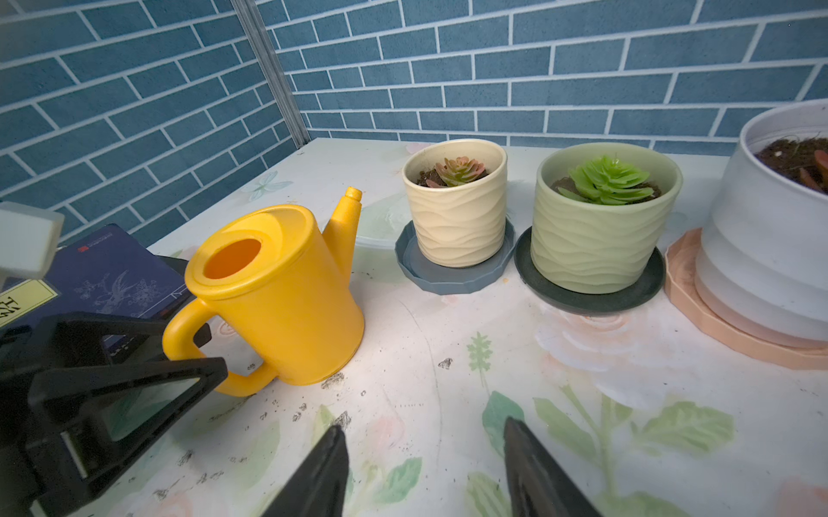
Give the straight-line distance between the pink saucer at 734,331 and the tool tip.
Options: 26.2 centimeters | 12.9 centimeters
Answer:
26.2 centimeters
